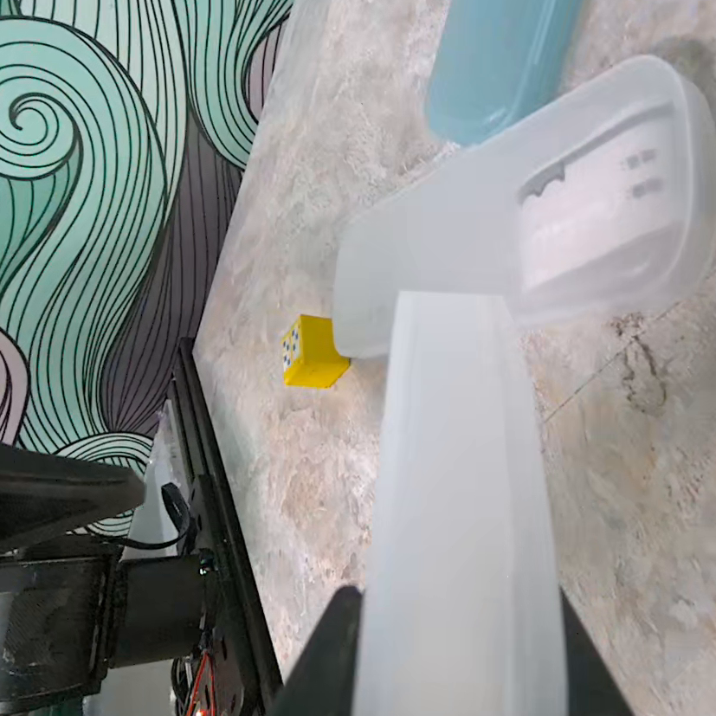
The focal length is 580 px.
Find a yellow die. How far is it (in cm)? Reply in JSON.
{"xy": [313, 365], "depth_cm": 32.7}
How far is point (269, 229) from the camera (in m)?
0.49
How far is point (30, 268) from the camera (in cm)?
58.2
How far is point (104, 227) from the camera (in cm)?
59.9
